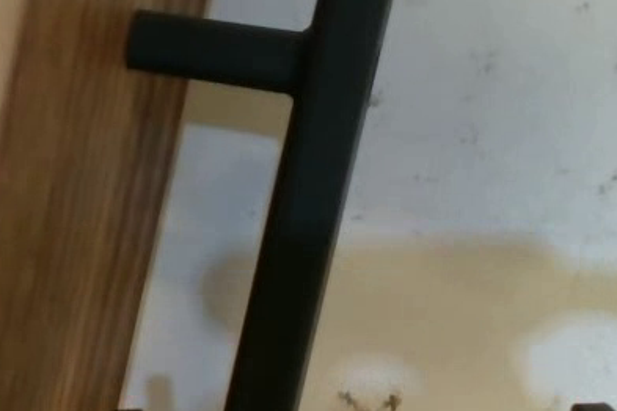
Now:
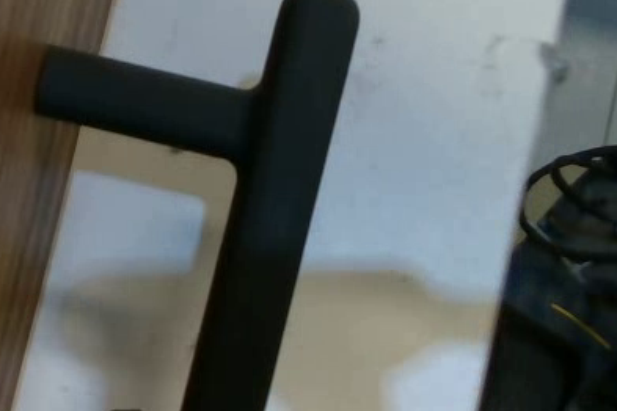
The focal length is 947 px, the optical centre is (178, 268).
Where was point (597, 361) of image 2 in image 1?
out of view
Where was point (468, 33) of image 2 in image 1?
out of view
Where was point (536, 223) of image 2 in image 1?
out of view
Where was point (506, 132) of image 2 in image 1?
out of view
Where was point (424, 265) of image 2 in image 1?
out of view
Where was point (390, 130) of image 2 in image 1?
out of view
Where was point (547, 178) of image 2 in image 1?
out of view
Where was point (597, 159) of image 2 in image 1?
out of view
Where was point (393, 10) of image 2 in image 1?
out of view
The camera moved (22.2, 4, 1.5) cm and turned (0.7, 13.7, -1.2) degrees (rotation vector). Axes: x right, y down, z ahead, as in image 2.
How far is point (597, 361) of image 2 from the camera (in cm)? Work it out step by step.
Same point in image 1: out of view, so can't triangulate
Estimated depth: about 74.0 cm
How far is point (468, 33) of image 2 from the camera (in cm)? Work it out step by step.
Same point in image 1: out of view, so can't triangulate
Estimated depth: about 26.1 cm
